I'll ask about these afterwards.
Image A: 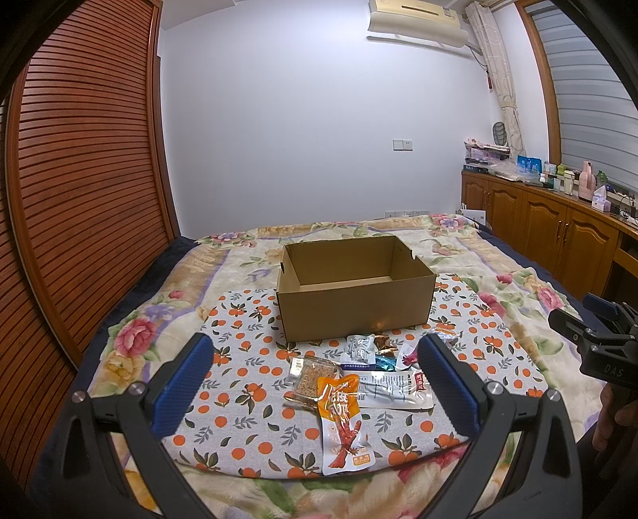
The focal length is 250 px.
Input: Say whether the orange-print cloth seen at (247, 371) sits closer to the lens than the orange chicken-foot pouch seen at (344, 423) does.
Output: no
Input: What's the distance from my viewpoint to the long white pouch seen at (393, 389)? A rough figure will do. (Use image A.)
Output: 0.34m
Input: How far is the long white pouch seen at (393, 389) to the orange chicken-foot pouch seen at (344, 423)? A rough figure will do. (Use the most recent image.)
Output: 0.10m
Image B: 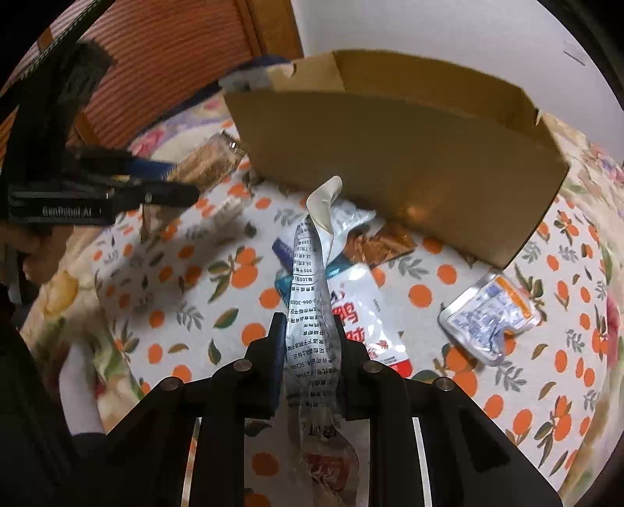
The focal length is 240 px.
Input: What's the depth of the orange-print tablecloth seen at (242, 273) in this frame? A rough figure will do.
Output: 0.22m
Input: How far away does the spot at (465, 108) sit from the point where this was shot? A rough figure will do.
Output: 0.24m
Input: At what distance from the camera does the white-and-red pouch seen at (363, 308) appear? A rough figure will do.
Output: 0.17m
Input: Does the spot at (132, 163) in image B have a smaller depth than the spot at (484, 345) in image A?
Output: yes
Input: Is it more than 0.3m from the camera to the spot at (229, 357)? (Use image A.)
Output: yes
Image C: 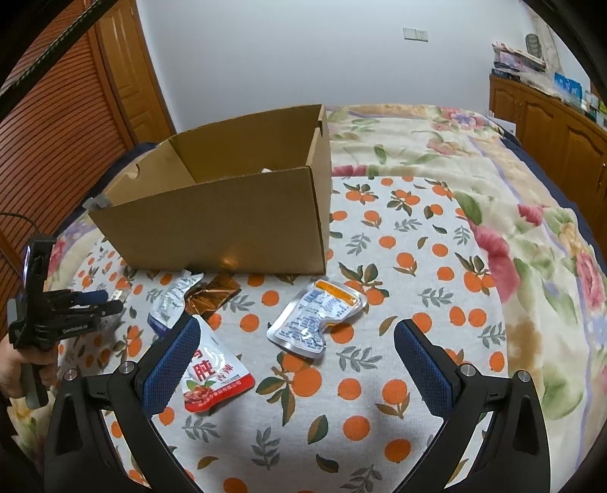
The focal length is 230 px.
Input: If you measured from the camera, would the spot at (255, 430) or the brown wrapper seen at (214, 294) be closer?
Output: the spot at (255, 430)
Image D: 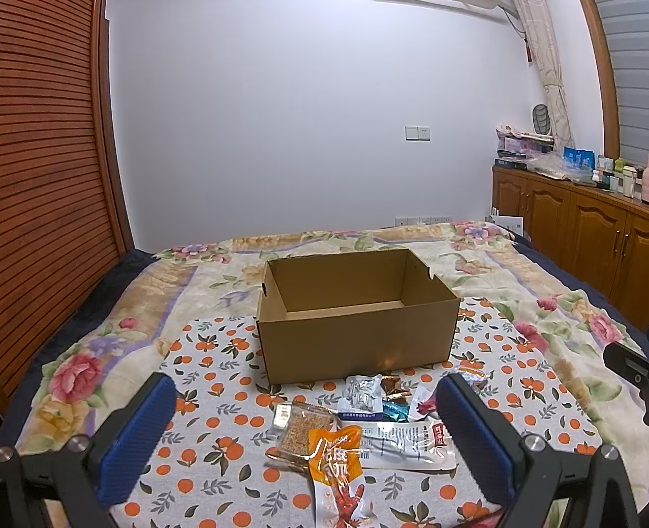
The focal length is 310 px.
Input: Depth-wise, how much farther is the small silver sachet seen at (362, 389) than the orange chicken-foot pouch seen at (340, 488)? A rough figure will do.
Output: 0.15m
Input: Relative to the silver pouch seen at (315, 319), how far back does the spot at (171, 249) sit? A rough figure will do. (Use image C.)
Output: 0.05m
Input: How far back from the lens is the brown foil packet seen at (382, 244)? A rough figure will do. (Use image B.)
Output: 0.20m
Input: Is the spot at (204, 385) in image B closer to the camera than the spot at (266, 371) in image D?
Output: yes
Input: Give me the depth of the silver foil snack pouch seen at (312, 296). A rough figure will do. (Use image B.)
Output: 0.12m
